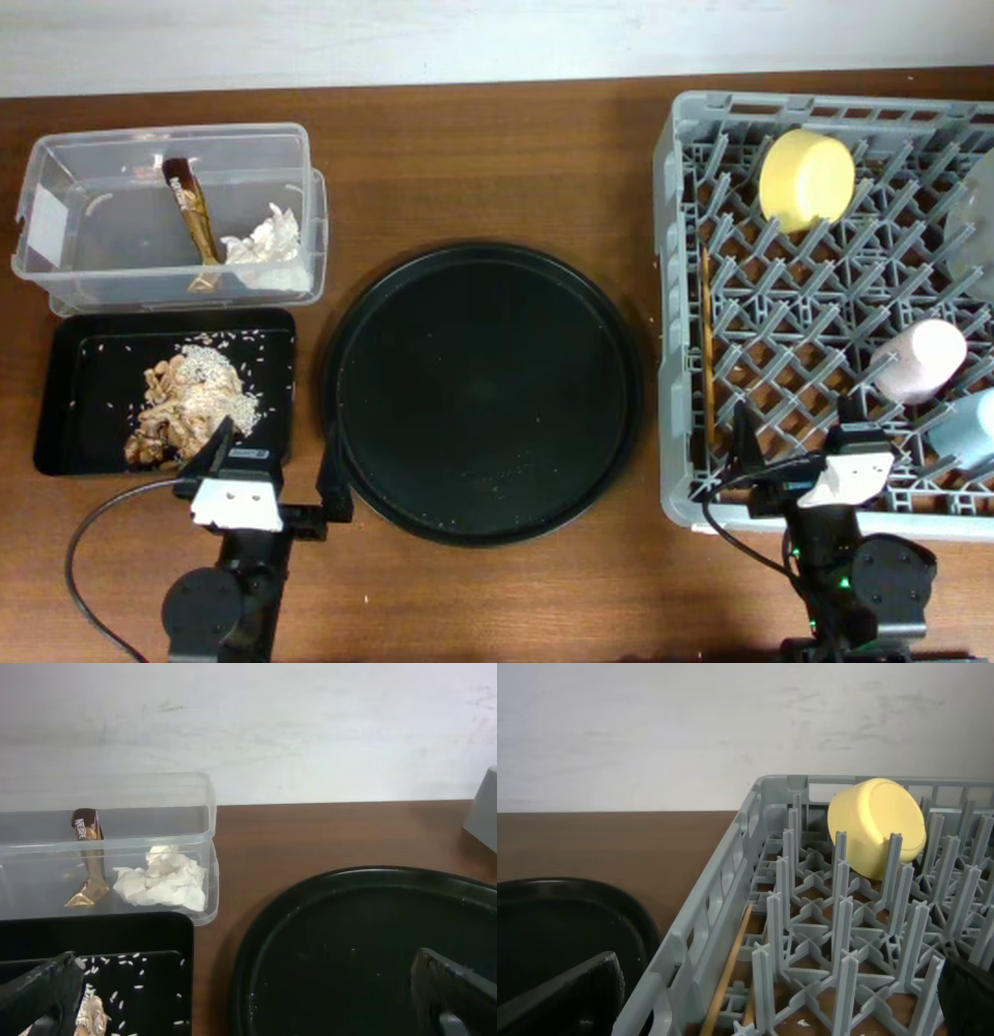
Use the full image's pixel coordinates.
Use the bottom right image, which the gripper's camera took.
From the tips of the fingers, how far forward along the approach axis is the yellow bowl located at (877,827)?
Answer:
About 25.6 centimetres.
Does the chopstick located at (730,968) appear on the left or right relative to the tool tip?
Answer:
Left.
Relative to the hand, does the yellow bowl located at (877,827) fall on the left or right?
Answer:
Right.
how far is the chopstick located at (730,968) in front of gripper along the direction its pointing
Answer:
About 14.8 centimetres.
